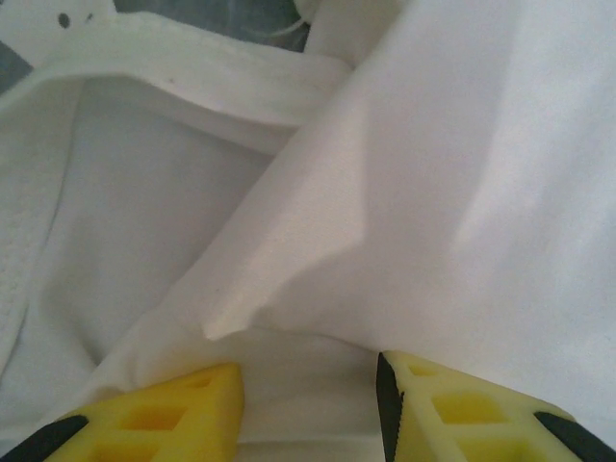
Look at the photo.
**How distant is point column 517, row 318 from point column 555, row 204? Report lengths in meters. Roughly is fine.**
The distance is about 0.03 meters.

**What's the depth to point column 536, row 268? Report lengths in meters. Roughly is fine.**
It's roughly 0.10 meters from the lens.

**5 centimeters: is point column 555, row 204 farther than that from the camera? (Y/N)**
Y

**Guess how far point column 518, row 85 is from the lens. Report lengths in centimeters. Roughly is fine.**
I'd estimate 9 centimeters.

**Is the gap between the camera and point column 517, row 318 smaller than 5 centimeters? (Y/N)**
N

